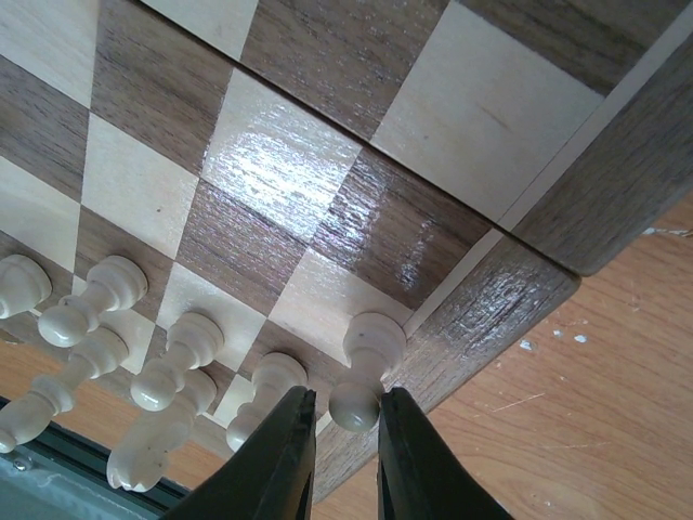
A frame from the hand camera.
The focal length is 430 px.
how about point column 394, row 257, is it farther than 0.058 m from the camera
Yes
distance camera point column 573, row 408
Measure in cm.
Its depth is about 13.9 cm.
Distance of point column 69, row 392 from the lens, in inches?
Around 5.1 in.
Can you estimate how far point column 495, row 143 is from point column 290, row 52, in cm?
Roughly 4.2 cm in a straight line.
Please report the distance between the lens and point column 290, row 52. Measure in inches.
3.2 in from the camera.
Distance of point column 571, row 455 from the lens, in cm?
About 15.0 cm from the camera.
